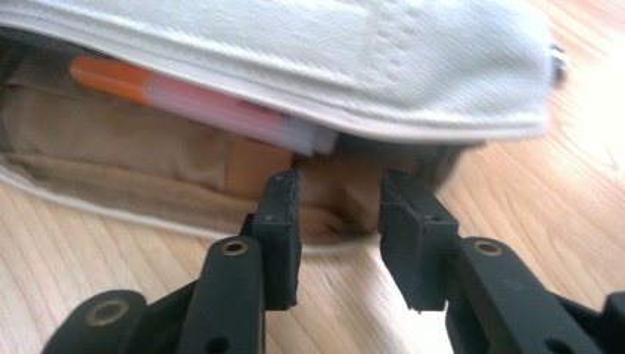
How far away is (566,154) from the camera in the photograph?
149 millimetres

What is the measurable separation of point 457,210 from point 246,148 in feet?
0.308

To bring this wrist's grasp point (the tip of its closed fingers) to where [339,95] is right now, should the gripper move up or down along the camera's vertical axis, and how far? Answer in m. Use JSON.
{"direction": "up", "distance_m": 0.028}

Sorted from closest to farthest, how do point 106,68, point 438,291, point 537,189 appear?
point 438,291
point 106,68
point 537,189

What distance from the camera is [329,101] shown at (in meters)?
0.086

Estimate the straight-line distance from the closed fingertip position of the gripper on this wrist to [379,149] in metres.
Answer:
0.035

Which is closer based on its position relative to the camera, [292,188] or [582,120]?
[292,188]

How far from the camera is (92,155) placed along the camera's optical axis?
13.7 cm

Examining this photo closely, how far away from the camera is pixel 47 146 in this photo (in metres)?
0.139

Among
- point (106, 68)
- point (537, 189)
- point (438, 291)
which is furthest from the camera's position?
point (537, 189)

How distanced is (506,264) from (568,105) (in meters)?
0.141

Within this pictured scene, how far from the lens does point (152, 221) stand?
131 millimetres

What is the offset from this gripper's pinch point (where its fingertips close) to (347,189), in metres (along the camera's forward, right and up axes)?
(0.019, 0.006, 0.001)

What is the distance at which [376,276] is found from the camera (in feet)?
0.418

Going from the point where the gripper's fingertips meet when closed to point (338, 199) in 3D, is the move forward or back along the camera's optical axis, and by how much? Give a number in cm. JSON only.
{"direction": "forward", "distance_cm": 2.0}

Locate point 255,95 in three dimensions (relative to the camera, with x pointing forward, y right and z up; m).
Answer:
(0.087, -0.015, 0.022)

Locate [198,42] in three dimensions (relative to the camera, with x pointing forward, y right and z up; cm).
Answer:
(8.3, -2.9, 3.5)

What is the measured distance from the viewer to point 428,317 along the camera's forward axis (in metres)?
0.122

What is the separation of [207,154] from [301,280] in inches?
2.60

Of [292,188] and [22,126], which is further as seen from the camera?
[22,126]

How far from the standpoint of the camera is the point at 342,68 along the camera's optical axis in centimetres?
8.1

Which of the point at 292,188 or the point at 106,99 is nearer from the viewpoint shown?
the point at 292,188

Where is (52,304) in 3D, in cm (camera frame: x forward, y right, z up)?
(12.3, -10.0, -4.9)

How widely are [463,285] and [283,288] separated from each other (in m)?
0.039

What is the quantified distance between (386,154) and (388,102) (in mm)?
52

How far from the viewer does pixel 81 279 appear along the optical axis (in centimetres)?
12.6

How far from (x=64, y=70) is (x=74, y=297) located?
0.103 meters
